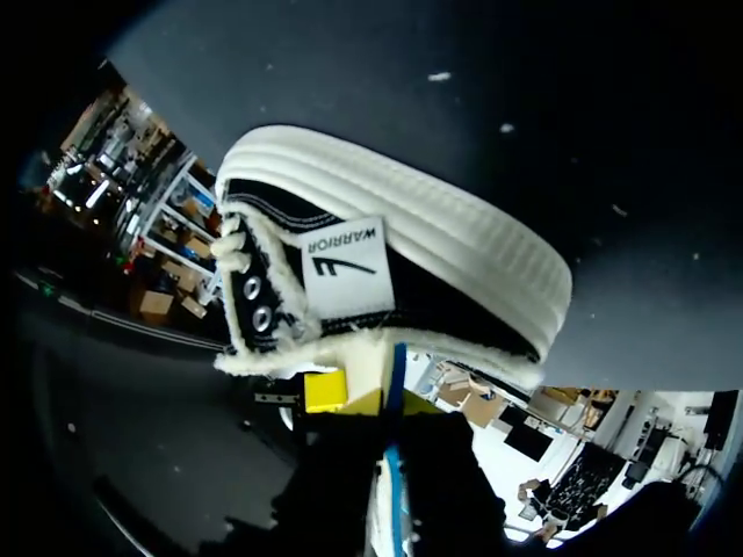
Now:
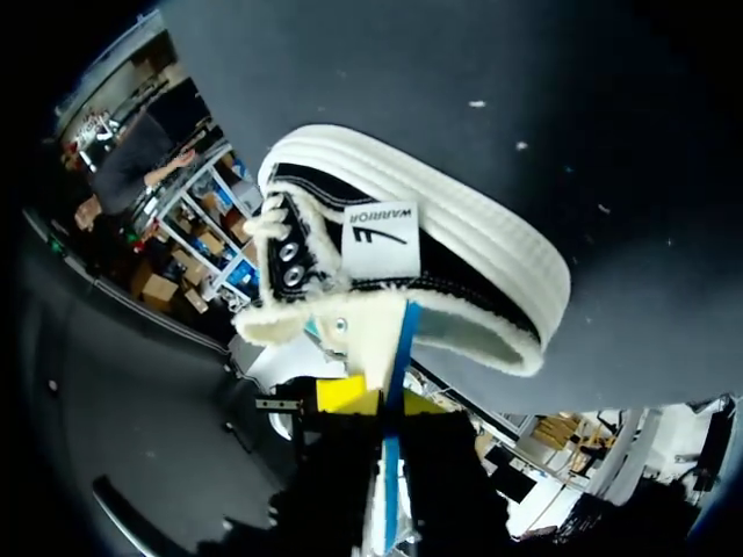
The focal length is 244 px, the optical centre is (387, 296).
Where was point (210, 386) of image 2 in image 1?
[222, 388]
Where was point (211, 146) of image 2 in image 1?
[182, 154]
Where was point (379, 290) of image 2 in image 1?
[352, 333]
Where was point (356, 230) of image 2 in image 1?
[317, 261]
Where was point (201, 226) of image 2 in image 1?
[186, 233]
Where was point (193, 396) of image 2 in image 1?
[207, 401]
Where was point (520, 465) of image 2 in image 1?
[535, 423]
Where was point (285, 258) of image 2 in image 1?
[249, 296]
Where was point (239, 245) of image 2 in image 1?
hidden
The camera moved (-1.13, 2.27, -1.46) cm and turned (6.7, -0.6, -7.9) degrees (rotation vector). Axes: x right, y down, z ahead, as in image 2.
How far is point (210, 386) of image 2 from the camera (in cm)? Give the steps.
In image 1: (222, 388)
Lens distortion: too large to triangulate
Depth: about 312.9 cm
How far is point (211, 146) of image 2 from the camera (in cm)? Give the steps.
In image 1: (182, 154)
Lens distortion: too large to triangulate
Depth: about 185.7 cm
